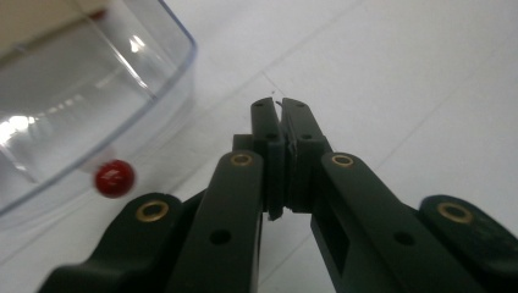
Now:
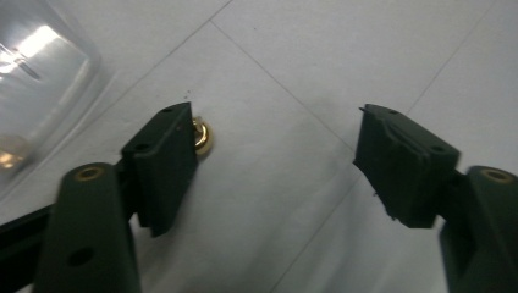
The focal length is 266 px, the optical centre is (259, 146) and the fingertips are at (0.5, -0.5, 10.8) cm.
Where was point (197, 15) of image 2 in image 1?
[254, 68]
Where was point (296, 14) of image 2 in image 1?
[321, 72]
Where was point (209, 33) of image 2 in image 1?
[261, 80]
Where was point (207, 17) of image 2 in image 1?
[260, 70]
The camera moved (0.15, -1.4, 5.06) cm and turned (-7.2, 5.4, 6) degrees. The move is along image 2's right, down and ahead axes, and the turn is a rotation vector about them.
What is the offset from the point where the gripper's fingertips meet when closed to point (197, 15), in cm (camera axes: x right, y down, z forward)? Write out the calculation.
Match in image 1: (254, 68)
Lens distortion: small
Without the rotation = (254, 68) rotated by (7.2, -5.4, -6) degrees = (218, 32)
Shift in x = 218 - 197 = 21 px
Pixels from centre = 218 - 259 = -41 px
Depth = (focal length × move right - pixels from centre × move ahead) / shift = (266 × 0.15 - (-41) × 5.06) / 21 = (39.9 - (-207.46)) / 21 = 247.36 / 21 = 11.8 cm
Right of the camera = (x - centre x) × depth / focal length = (197 - 259) × 11.8 / 266 = -2.8 cm
Down from the camera = (y - centre y) × depth / focal length = (15 - 146) × 11.8 / 266 = -5.8 cm
Offset = (right, down, depth) - fingertips = (-2.8, -5.8, 11.8) - (0.5, -0.5, 10.8) = (-3.3, -5.3, 1.0) cm
If I closed now, would that point be between the fingertips? no
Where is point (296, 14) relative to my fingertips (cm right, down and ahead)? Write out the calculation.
Match in image 1: (321, 72)
Lens distortion: small
Without the rotation = (321, 72) rotated by (7.2, -5.4, -6) degrees = (287, 31)
Shift in y = 31 - 14 = 17 px
Pixels from centre = 31 - 146 = -115 px
Depth = (focal length × move down - pixels from centre × move ahead) / shift = (266 × (-1.4) - (-115) × 5.06) / 17 = (-372.4 - (-581.9)) / 17 = 209.5 / 17 = 12.3 cm
Right of the camera = (x - centre x) × depth / focal length = (296 - 259) × 12.3 / 266 = 1.7 cm
Down from the camera = (y - centre y) × depth / focal length = (14 - 146) × 12.3 / 266 = -6.1 cm
Offset = (right, down, depth) - fingertips = (1.7, -6.1, 12.3) - (0.5, -0.5, 10.8) = (1.2, -5.6, 1.5) cm
If I closed now, would that point be between the fingertips? no
